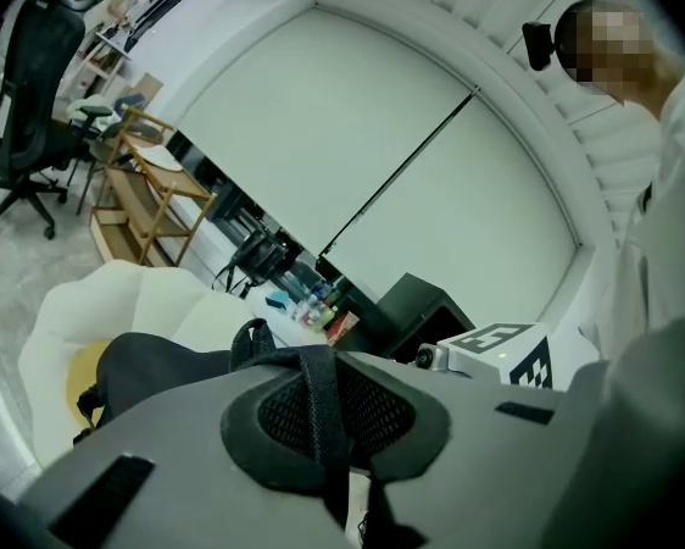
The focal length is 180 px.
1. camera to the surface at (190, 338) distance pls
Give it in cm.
roughly 49.8 centimeters
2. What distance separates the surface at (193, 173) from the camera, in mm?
roughly 1430 millimeters
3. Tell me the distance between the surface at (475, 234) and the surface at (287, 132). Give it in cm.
roughly 139.6 centimeters
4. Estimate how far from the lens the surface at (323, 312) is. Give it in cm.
roughly 110.4 centimeters
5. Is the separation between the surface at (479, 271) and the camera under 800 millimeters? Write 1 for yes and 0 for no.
0
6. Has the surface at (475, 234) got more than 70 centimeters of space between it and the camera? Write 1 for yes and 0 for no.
1
